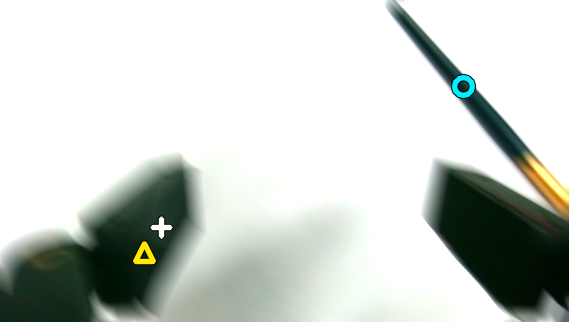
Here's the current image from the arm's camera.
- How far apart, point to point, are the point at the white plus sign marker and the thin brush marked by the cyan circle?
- The real-world distance between the point at the white plus sign marker and the thin brush marked by the cyan circle is approximately 6.2 in.
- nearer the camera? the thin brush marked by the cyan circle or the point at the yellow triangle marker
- In the depth comparison of the thin brush marked by the cyan circle and the point at the yellow triangle marker, the closer one is the point at the yellow triangle marker.
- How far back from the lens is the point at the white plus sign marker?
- The camera is separated from the point at the white plus sign marker by 2.8 in.
